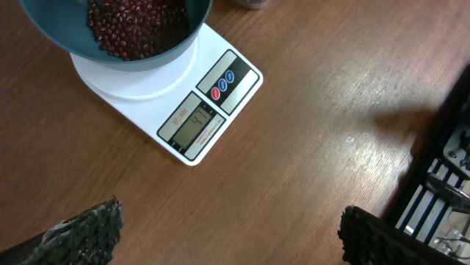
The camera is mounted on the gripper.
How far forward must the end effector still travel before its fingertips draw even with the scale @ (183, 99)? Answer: ~21 cm.
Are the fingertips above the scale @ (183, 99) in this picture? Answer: No.
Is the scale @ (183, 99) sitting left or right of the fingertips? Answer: Left.
